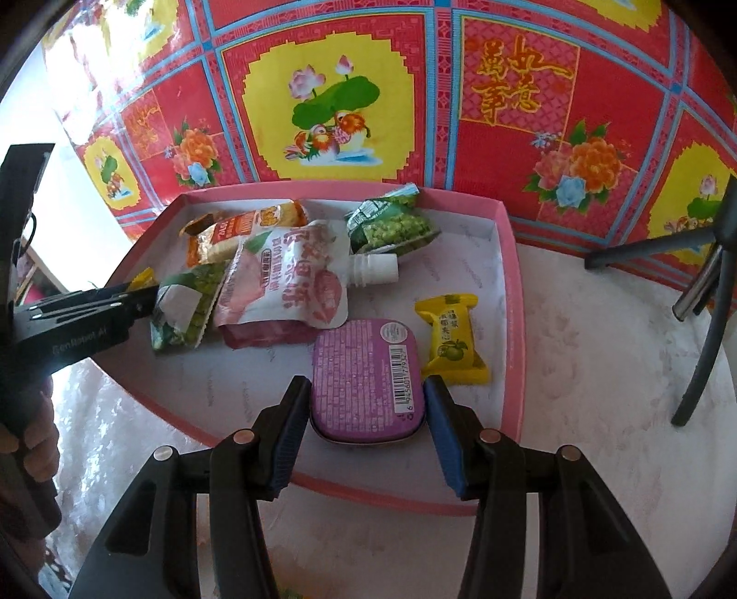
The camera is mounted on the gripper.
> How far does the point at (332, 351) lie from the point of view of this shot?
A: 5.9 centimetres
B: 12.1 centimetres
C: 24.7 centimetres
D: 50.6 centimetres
B
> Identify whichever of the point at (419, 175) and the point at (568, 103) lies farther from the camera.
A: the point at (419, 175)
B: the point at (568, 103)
A
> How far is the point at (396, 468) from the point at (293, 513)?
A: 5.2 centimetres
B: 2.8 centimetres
A
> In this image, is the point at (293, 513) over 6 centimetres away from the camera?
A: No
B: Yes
B
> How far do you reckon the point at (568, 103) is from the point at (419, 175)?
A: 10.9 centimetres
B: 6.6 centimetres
A
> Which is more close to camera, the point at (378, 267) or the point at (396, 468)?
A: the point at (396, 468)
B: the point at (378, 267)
A
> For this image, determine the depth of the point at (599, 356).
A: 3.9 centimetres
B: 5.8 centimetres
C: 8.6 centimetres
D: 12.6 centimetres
D
